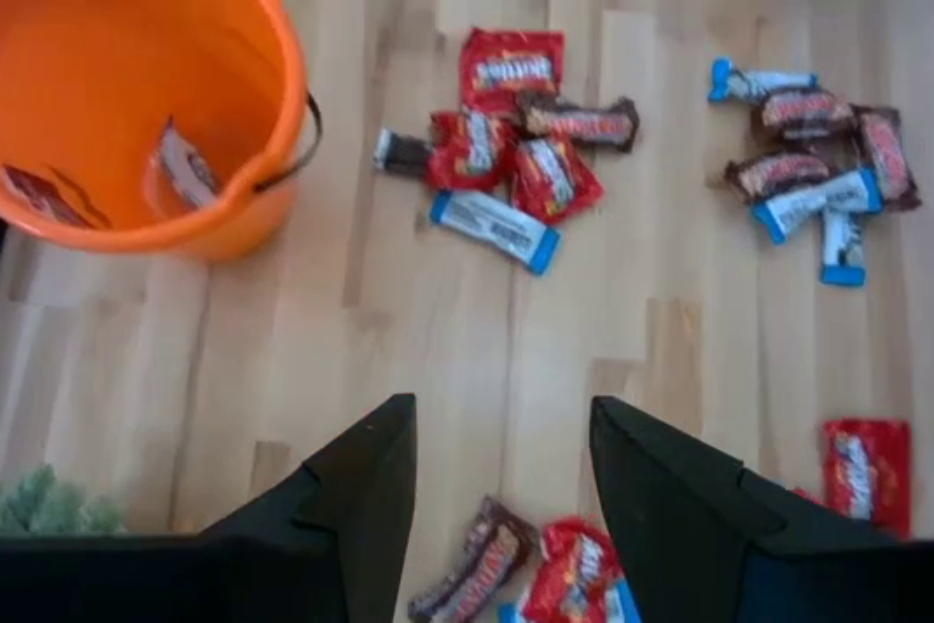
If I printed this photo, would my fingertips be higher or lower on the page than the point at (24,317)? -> lower
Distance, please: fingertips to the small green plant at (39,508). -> 28.7 cm
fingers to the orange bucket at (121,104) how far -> 35.8 cm
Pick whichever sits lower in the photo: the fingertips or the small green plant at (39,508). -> the small green plant at (39,508)
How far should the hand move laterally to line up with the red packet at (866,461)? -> right by 28.4 cm
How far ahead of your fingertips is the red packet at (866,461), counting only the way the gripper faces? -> 24.8 cm
